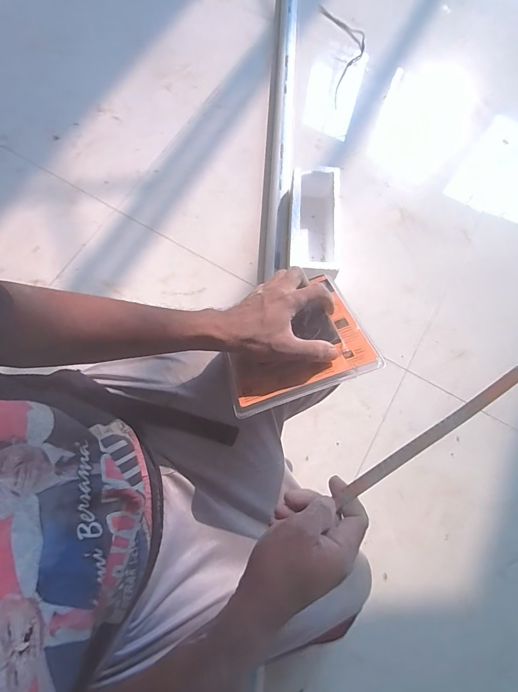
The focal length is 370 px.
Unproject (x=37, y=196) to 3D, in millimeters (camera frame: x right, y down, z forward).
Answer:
(-566, -382, 953)

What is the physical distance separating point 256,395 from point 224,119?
93.5 centimetres

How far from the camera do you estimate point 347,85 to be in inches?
43.93

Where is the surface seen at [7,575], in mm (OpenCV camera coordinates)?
(-150, 137, 223)

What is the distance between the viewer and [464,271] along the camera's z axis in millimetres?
917

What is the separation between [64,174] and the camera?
976 millimetres

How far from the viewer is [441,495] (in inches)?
29.78

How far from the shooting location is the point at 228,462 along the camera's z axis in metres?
0.492

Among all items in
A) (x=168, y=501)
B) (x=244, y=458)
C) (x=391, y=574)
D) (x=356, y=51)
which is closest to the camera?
(x=168, y=501)

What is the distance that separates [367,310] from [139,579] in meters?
0.704

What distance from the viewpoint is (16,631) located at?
212mm

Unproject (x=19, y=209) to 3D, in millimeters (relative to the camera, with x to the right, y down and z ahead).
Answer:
(-605, -344, 941)

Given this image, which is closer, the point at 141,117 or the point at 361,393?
the point at 361,393

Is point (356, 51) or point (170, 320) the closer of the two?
point (170, 320)

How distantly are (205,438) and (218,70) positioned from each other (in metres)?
1.096

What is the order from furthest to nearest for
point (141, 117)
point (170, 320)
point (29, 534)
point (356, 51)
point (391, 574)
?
1. point (356, 51)
2. point (141, 117)
3. point (391, 574)
4. point (170, 320)
5. point (29, 534)

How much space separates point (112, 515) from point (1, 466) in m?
0.109

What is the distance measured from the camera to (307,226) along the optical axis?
92.1 centimetres

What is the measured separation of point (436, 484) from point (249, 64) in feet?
3.970

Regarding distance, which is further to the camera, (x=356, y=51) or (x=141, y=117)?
(x=356, y=51)

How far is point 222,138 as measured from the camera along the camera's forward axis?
3.349 feet

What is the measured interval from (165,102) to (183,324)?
95.1cm

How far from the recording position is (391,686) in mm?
680
